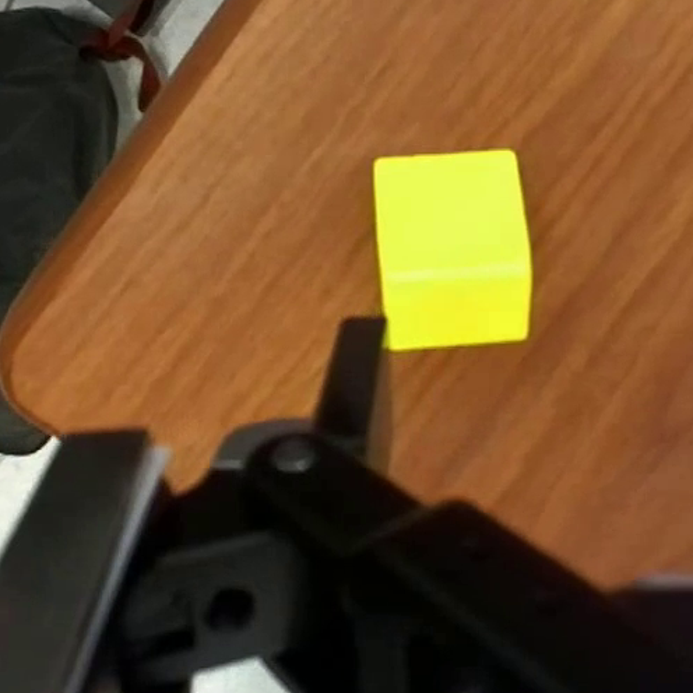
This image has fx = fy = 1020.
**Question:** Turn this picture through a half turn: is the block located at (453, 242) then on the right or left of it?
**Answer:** left

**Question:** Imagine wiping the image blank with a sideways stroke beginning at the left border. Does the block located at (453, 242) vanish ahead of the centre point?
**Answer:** no

